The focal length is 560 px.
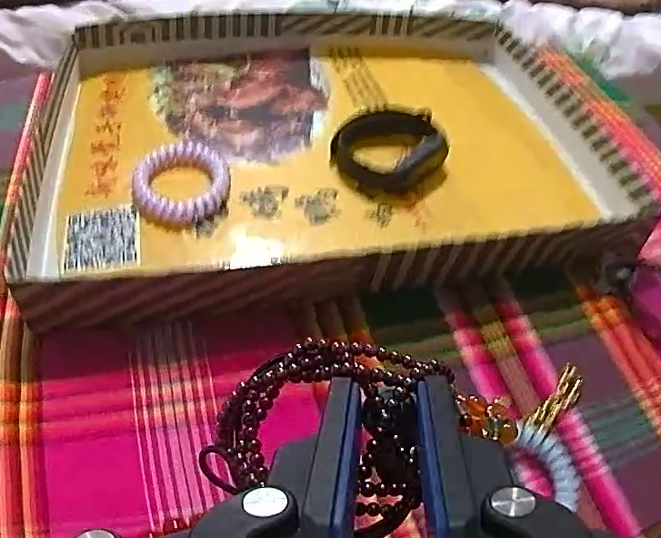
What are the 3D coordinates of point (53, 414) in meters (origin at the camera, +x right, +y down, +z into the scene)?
(-0.111, 0.058, 0.198)

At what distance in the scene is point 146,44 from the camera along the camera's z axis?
0.358 meters

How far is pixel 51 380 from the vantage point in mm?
207

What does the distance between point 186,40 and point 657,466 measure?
1.266 ft

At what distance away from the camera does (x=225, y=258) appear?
0.257 m

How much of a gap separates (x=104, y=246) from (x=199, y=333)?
6.9 centimetres

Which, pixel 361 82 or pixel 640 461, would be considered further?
pixel 361 82

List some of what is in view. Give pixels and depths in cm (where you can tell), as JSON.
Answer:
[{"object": "black band", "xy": [390, 153]}, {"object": "striped tray", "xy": [326, 280], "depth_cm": 23.5}, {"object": "lilac coil bracelet", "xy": [181, 176]}, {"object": "dark red bead necklace", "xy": [272, 394]}]

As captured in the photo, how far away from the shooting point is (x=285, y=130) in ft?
1.060

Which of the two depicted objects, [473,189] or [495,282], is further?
[473,189]

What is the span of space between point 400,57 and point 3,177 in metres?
0.293

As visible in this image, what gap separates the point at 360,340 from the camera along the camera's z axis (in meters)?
0.239

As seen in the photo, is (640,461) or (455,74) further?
(455,74)

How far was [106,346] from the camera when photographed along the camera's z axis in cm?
22.1

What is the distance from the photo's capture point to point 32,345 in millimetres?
217

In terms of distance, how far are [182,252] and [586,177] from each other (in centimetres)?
25.1

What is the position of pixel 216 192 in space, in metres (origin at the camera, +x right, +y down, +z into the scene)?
(-0.057, -0.037, 0.272)

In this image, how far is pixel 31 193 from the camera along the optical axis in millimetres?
238
